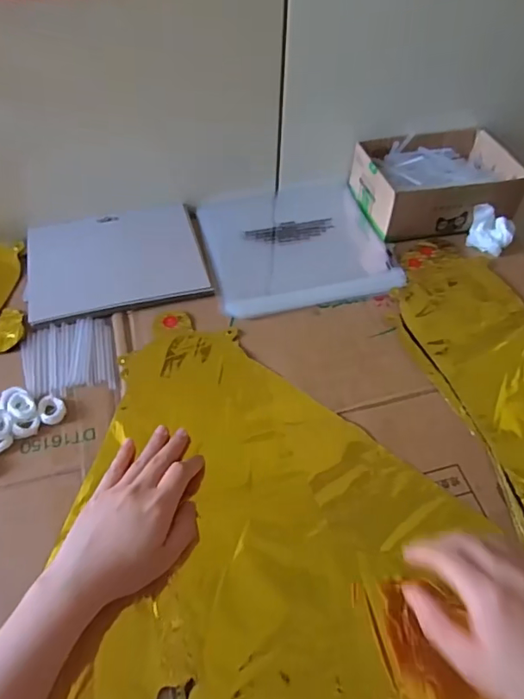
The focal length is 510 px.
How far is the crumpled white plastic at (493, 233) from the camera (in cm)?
62.1
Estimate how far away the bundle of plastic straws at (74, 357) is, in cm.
50.5
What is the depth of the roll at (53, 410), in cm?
46.4
